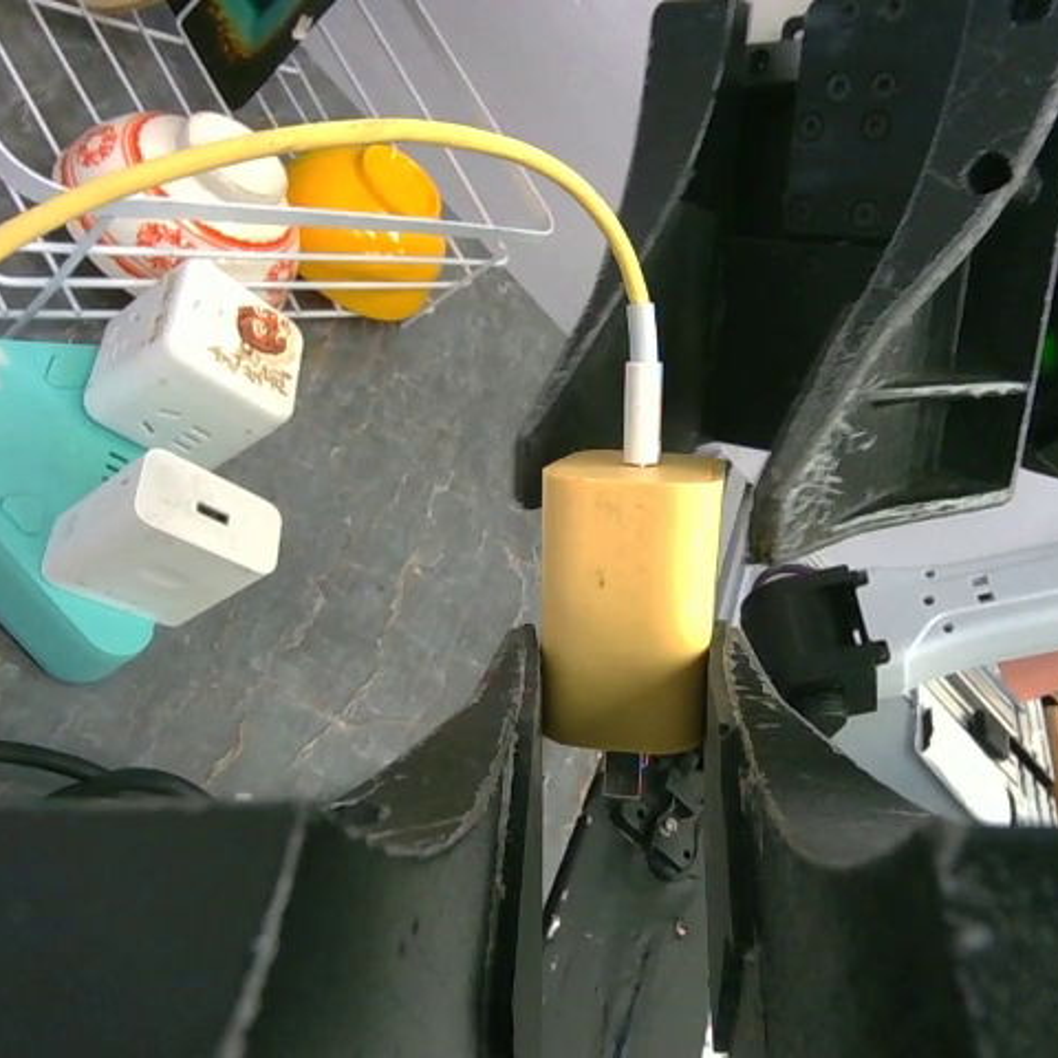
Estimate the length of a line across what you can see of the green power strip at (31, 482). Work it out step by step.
Physical span ≈ 12.4 cm
Opposite edges: (21, 342), (46, 669)
Span in pixels = √((46 − 21)² + (669 − 342)²) = 328 px
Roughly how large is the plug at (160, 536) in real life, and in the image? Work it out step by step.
Physical span ≈ 6.9 cm
Opposite edges: (73, 505), (265, 575)
Span in pixels = √((265 − 73)² + (575 − 505)²) = 204 px
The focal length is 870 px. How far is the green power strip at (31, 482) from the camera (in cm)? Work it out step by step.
Depth = focal length × physical span ÷ span in pixels = 870 × 12.4 ÷ 328 = 32.9 cm
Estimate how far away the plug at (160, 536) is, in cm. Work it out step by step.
Depth = focal length × physical span ÷ span in pixels = 870 × 6.9 ÷ 204 = 29.4 cm
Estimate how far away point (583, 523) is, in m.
0.12
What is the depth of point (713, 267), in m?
0.20
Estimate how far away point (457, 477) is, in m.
0.53
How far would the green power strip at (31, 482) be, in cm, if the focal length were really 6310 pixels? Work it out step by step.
Depth = focal length × physical span ÷ span in pixels = 6310 × 12.4 ÷ 328 = 238.5 cm
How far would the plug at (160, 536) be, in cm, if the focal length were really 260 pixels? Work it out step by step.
Depth = focal length × physical span ÷ span in pixels = 260 × 6.9 ÷ 204 = 8.8 cm
